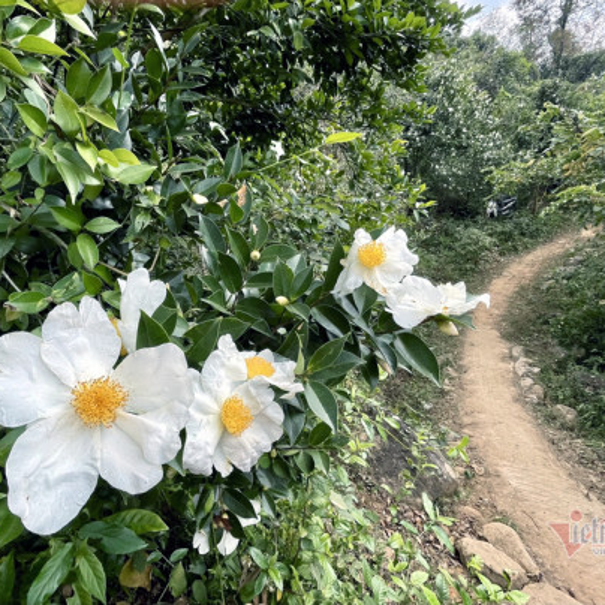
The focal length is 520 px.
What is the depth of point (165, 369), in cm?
22.8
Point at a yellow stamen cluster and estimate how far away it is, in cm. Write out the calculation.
Position in the image: (99, 402)
Endpoints: (74, 408), (128, 394)
Apparent size = sqrt((128 - 74)^2 + (408 - 394)^2) = 56 px
Physical size ≈ 2.5 cm
Distance from the camera = focal length * physical size / apparent size = 520 * 2.5 / 56 = 23.2 cm
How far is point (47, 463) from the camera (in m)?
0.217
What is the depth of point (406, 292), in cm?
32.1
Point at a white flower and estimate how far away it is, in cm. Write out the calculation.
Position in the image: (80, 412)
Endpoints: (8, 460), (184, 364)
Apparent size = sqrt((184 - 8)^2 + (460 - 364)^2) = 200 px
Physical size ≈ 8.7 cm
Distance from the camera = focal length * physical size / apparent size = 520 * 8.7 / 200 = 22.6 cm
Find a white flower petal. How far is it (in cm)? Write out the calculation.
Position in the image: (51, 472)
Endpoints: (33, 532), (69, 412)
Apparent size = sqrt((69 - 33)^2 + (532 - 412)^2) = 125 px
Physical size ≈ 5.2 cm
Distance from the camera = focal length * physical size / apparent size = 520 * 5.2 / 125 = 21.6 cm
